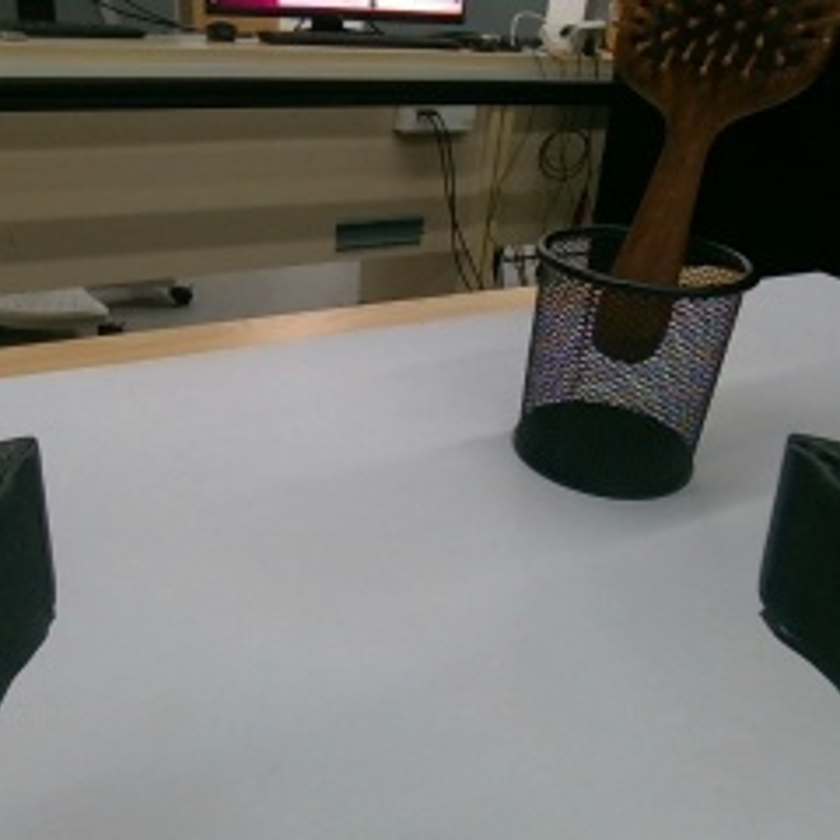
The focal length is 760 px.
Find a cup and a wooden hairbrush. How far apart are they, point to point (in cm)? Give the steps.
Cup: at (614, 414), depth ≈ 31.6 cm
Wooden hairbrush: at (715, 57), depth ≈ 29.8 cm
Difference across the image ≈ 14.5 cm
Depth difference = 31.6 - 29.8 = 1.8 cm
Straight-line distance = sqrt(difference across the image^2 + depth difference^2) = sqrt(14.5^2 + 1.8^2) = 14.6 cm
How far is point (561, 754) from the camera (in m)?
0.214
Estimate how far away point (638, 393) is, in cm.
30.9
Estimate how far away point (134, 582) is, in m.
0.272
